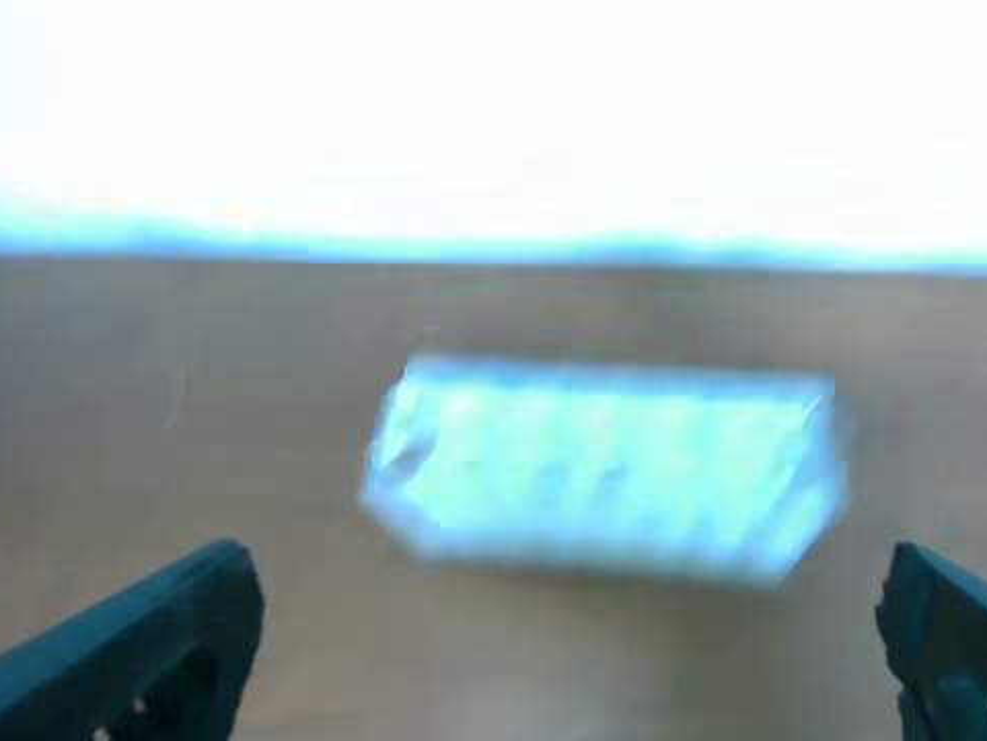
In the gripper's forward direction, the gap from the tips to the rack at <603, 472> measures 13.0cm.
